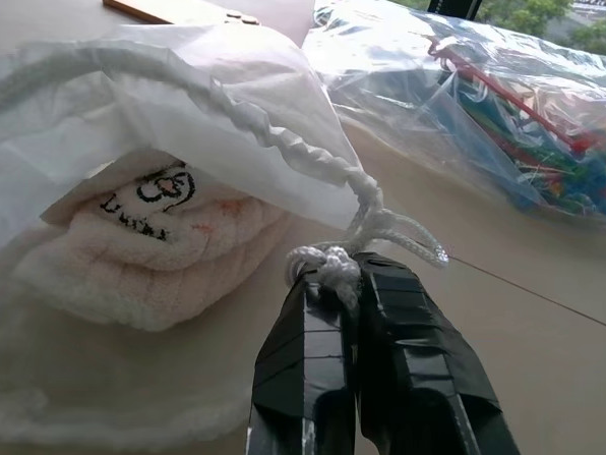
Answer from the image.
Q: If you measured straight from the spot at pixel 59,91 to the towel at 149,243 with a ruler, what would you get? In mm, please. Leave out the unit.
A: 54
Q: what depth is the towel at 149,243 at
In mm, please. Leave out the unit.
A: 127
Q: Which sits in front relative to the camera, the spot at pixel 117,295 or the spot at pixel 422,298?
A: spot at pixel 422,298
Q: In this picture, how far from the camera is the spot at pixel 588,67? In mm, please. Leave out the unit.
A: 352
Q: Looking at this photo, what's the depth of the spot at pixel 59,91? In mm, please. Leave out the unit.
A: 87
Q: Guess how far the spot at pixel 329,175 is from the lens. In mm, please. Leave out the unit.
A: 98
